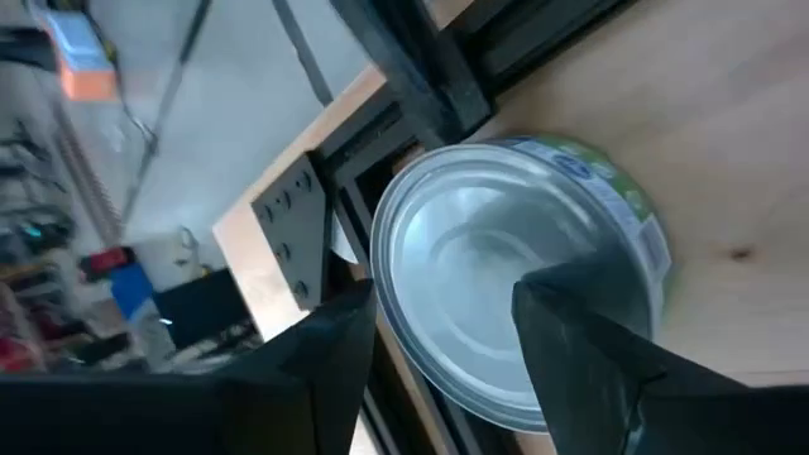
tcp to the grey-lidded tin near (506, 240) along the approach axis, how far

Roughly 0.2 in

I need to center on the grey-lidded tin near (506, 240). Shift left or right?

Right

